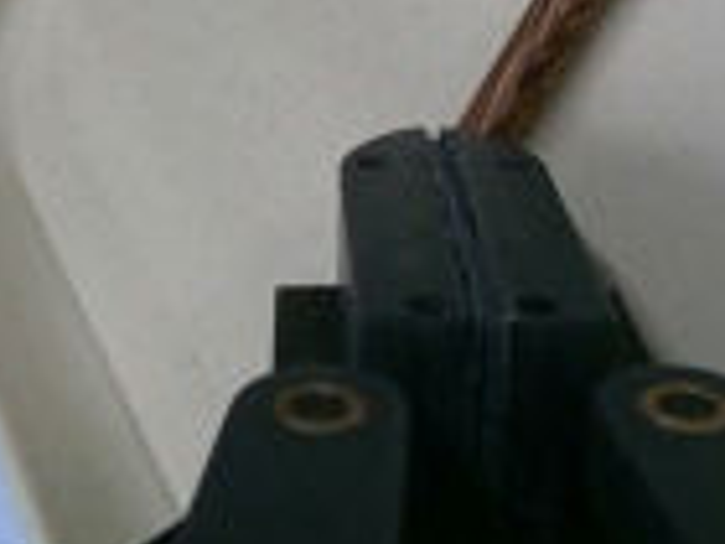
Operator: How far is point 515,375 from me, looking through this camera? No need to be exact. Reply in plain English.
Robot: The depth is 0.07 m.
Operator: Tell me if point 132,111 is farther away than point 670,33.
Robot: Yes.
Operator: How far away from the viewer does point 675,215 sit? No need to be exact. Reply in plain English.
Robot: Somewhere near 0.10 m.
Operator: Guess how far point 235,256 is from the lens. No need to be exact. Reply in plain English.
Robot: It's roughly 0.13 m from the lens.
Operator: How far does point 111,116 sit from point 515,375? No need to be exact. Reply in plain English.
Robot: I'd say 0.09 m.
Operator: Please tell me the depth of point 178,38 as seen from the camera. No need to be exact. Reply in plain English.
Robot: Maybe 0.14 m.
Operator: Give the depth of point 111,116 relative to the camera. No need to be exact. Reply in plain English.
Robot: The depth is 0.15 m.
